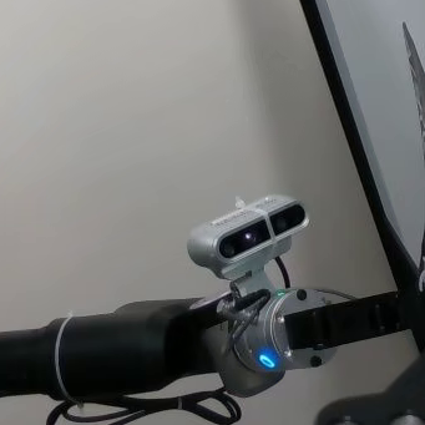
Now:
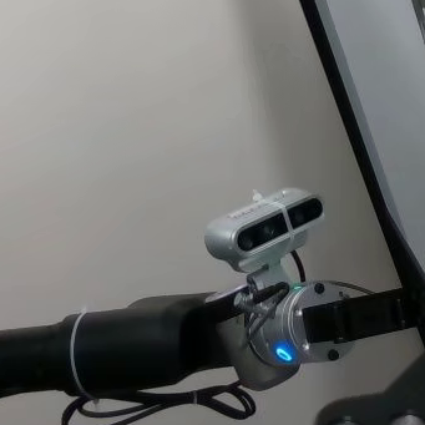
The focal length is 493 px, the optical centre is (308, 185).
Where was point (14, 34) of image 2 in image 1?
[13, 36]
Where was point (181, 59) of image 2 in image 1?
[180, 63]
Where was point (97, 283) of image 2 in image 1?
[92, 286]
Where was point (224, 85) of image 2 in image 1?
[223, 90]
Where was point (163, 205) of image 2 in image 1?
[160, 208]
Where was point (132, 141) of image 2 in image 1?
[130, 144]
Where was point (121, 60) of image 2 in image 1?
[120, 64]
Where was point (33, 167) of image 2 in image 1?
[29, 169]
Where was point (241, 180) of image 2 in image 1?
[238, 183]
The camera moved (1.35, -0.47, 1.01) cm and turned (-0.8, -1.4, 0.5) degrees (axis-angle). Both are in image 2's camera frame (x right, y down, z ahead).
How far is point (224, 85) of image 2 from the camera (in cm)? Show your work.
In image 1: (223, 90)
Lens distortion: small
With the camera's turn undone = (223, 90) rotated by (0.8, 1.4, -0.5) degrees = (234, 84)
Parallax in x = 234 - 224 = 10 px
Pixels from centre = 234 - 308 = -74 px
Depth = (focal length * move right - pixels from centre * move ahead) / parallax = (493 * 1.35 - (-74) * 1.01) / 10 = (665.55 - (-74.74)) / 10 = 740.29 / 10 = 74.0 cm
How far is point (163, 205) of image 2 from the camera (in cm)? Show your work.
In image 1: (160, 208)
Lens distortion: small
With the camera's turn undone = (160, 208) rotated by (0.8, 1.4, -0.5) degrees = (173, 202)
Parallax in x = 173 - 163 = 10 px
Pixels from centre = 173 - 308 = -135 px
Depth = (focal length * move right - pixels from centre * move ahead) / parallax = (493 * 1.35 - (-135) * 1.01) / 10 = (665.55 - (-136.35)) / 10 = 801.9 / 10 = 80.2 cm
